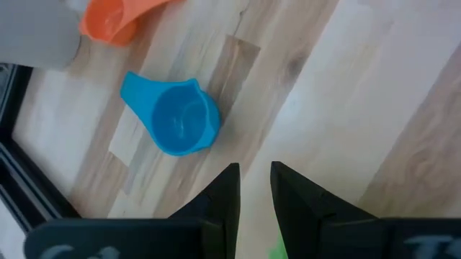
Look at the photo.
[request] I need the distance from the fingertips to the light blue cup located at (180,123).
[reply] 14.9cm.
